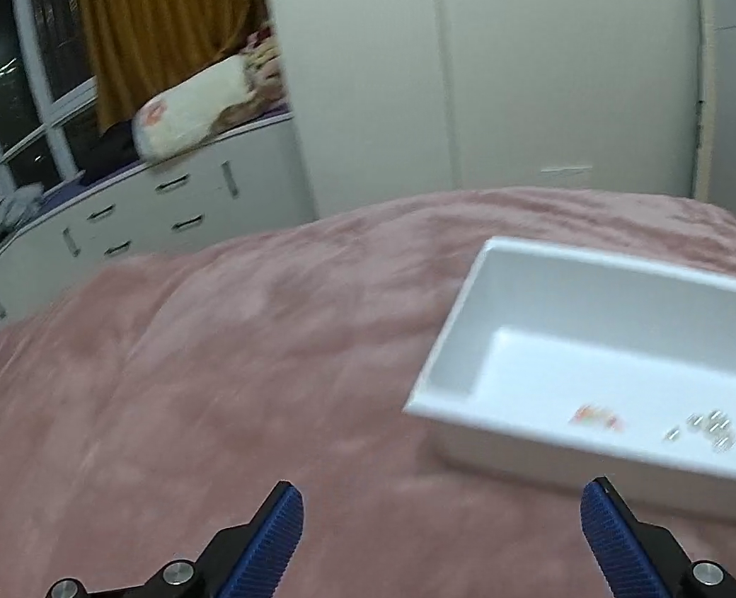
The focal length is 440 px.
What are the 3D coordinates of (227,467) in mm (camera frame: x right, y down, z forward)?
(-125, 138, 341)

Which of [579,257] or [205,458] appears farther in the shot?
[205,458]

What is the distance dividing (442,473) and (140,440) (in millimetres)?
292

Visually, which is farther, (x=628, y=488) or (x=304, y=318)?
(x=304, y=318)

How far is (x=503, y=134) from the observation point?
1147 millimetres

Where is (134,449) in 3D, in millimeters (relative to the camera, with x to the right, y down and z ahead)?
(-234, 133, 364)

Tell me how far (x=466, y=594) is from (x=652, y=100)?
139.6 cm

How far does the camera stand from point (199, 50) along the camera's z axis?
1.59 metres

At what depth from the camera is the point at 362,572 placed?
0.25m

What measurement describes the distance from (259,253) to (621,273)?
48.8 centimetres

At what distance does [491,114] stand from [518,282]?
927mm

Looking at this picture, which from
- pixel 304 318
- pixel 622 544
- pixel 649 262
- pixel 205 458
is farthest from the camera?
pixel 304 318

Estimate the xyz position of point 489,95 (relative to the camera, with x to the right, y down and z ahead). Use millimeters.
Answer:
(307, -572, 1077)

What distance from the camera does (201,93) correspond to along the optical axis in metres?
1.25

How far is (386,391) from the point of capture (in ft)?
1.23

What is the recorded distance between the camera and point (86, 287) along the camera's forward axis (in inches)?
22.55

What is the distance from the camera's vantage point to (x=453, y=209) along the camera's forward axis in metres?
0.58

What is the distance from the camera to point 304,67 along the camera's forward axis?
3.109 ft

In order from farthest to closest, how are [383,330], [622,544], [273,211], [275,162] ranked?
[273,211] > [275,162] > [383,330] > [622,544]

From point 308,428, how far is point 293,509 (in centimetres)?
26.8

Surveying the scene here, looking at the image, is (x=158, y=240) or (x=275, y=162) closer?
(x=275, y=162)

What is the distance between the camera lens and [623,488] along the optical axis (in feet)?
0.74

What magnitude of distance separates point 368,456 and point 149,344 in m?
0.33
